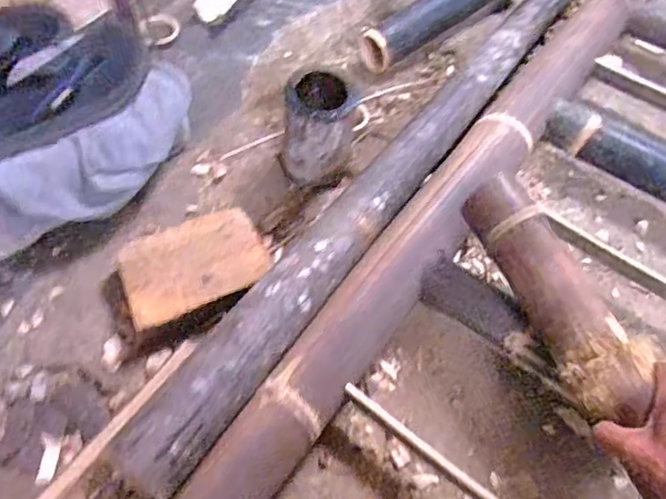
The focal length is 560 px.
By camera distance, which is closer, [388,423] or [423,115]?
[388,423]

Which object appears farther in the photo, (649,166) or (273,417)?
(649,166)

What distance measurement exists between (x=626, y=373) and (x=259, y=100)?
60.6 centimetres

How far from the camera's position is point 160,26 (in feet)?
2.902

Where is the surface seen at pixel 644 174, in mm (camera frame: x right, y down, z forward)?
(435, -105, 806)

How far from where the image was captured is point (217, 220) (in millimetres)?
672

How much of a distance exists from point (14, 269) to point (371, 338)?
1.379ft

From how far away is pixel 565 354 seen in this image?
53.8cm

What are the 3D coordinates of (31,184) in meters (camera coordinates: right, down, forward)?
(-0.332, -0.072, 0.606)

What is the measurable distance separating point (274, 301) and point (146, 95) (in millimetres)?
343

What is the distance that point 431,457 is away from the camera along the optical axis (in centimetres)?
54.3

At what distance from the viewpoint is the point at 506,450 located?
24.07 inches

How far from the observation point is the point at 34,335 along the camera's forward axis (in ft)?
2.027

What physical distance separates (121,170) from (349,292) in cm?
30.2

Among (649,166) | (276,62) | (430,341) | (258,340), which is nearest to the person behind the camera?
(258,340)

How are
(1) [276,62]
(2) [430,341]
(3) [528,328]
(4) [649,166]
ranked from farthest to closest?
(1) [276,62] > (4) [649,166] > (2) [430,341] > (3) [528,328]

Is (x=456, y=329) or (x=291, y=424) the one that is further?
(x=456, y=329)

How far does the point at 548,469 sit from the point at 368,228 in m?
0.316

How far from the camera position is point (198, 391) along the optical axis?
47.5cm

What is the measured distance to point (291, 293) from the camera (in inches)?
21.55

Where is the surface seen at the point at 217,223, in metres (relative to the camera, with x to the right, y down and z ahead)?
(-0.139, -0.031, 0.668)

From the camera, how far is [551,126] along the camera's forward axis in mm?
808

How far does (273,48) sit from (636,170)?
584 millimetres
